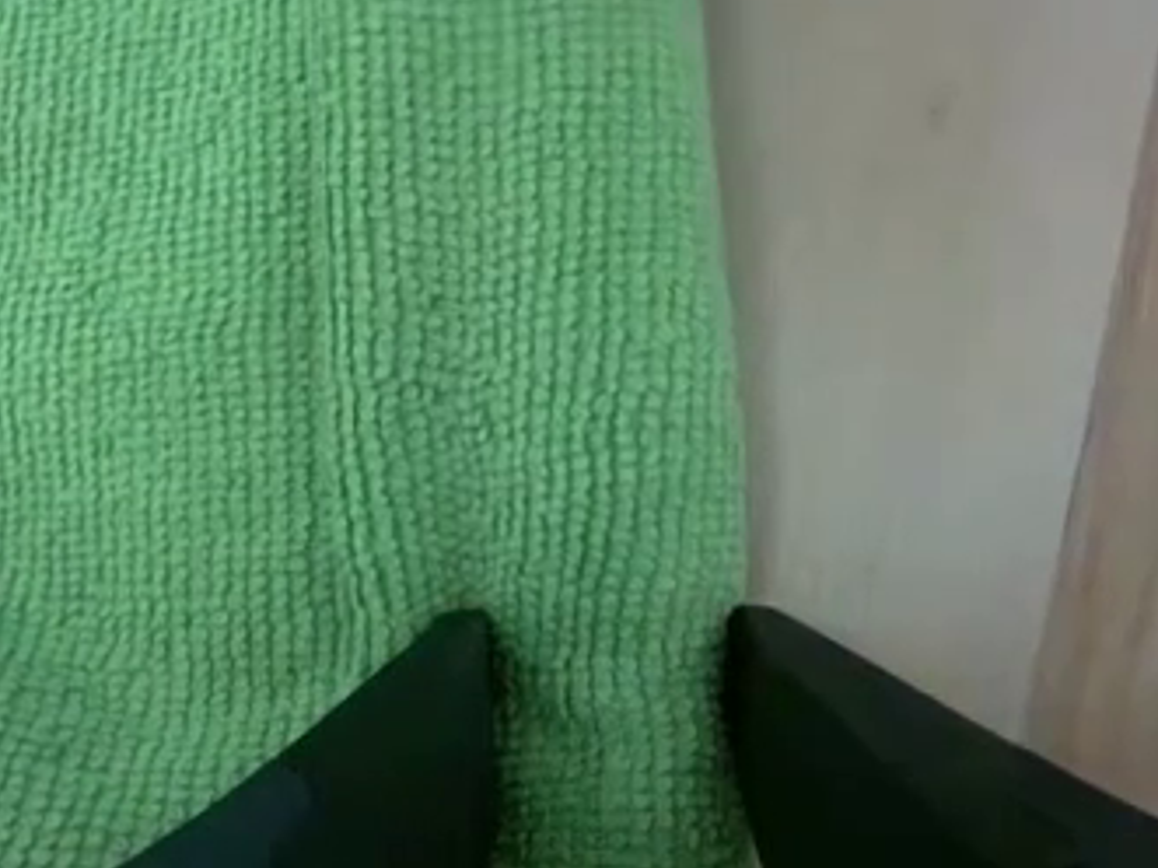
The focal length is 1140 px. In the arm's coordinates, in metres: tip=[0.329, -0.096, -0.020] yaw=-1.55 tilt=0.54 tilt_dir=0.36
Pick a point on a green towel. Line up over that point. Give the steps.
Green towel: pixel (155, 334)
Spot straight below the gripper: (607, 665)
Gap right in the picture ≈ -0.044 m
Gap up in the picture ≈ 0.033 m
Picture right, in the arm's axes = (cos(yaw), sin(yaw)) = (cos(-1.55), sin(-1.55)) = (0.021, -1.000)
Picture up, in the arm's axes = (-sin(yaw), cos(yaw)) = (1.000, 0.021)
Move = gap right × picture right + gap up × picture up = -0.044 × (0.021, -1.000) + 0.033 × (1.000, 0.021) = (0.032, 0.045) m
New position = tip + move = (0.329, -0.096) + (0.032, 0.045) = (0.361, -0.051) m
Distance to move = √(0.032² + 0.045²) = 0.055 m
Lined up before moving (within 0.02 m)? 0.055 ≥ 0.02, so no
